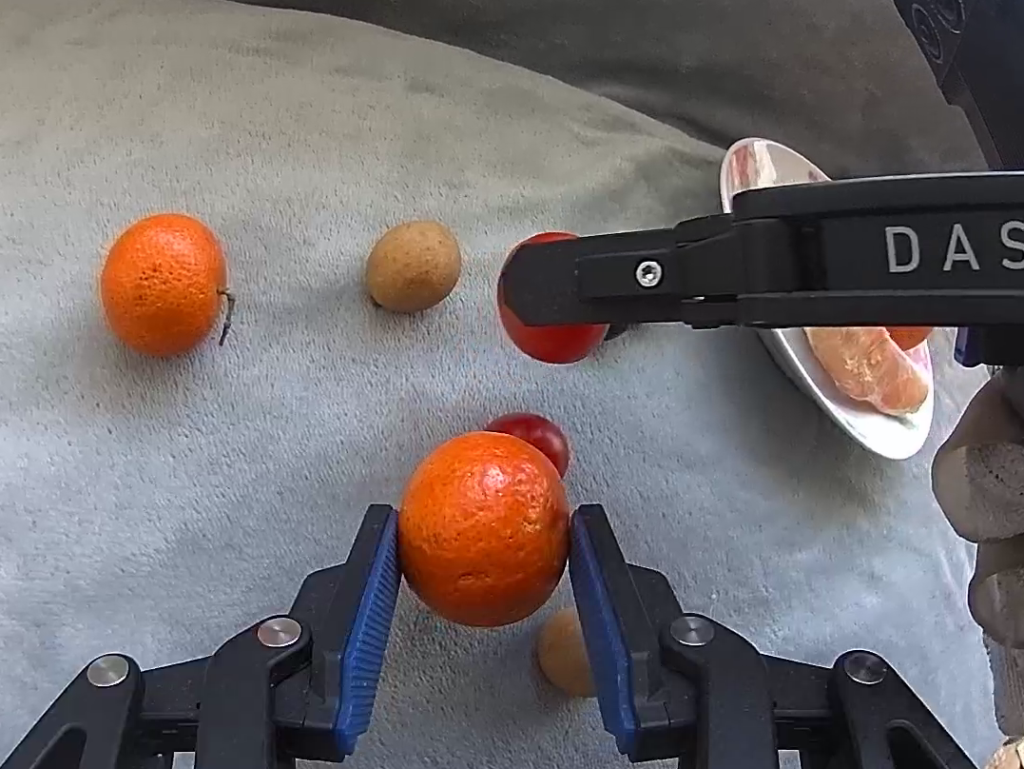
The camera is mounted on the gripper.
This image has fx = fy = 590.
* **Distance (the orange at pixel (484, 528), the brown fruit at pixel (412, 265)):** 8.5 cm
* **the orange distance from viewpoint:** 10.1 cm
* **object width the brown fruit:** 2.9 cm
* **nearest to cam (the brown fruit|the grey cushion):** The grey cushion
